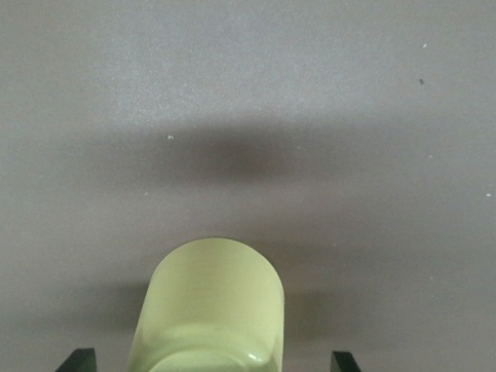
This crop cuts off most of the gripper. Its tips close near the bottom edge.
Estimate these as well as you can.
Is the yellow cup located at (210, 365) less than 1 cm from the gripper's fingertips? Return a boolean.
Answer: False
